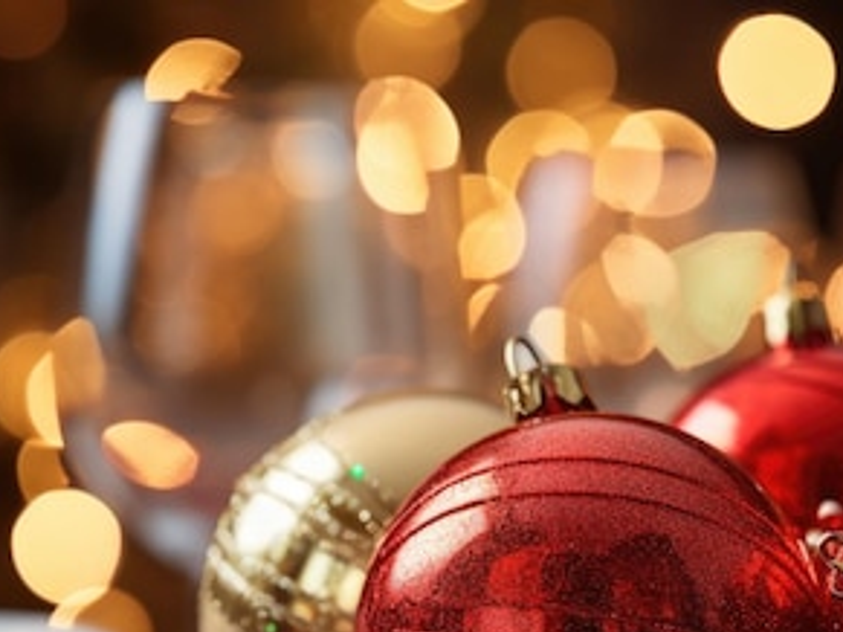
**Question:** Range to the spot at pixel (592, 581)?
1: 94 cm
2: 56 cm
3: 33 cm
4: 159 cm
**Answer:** 2: 56 cm

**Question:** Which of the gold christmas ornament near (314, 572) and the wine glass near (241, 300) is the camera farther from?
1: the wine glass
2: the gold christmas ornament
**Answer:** 1: the wine glass

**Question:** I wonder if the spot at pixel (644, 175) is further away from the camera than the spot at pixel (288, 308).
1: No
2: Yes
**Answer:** 2: Yes

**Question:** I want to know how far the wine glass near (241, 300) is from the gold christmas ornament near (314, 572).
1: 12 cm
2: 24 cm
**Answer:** 2: 24 cm

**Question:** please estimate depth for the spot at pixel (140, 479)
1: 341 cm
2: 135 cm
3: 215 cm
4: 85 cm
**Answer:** 4: 85 cm

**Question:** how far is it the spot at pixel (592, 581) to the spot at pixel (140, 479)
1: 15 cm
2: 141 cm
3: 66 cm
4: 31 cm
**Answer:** 4: 31 cm

